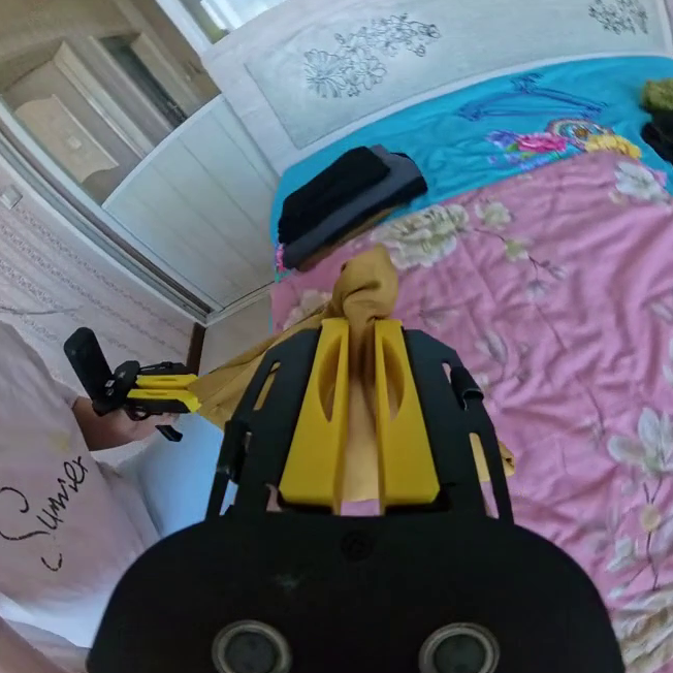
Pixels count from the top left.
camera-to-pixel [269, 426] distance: 7.6 centimeters.
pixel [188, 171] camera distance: 110.1 centimeters.
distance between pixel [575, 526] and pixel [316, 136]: 122.3 centimeters.
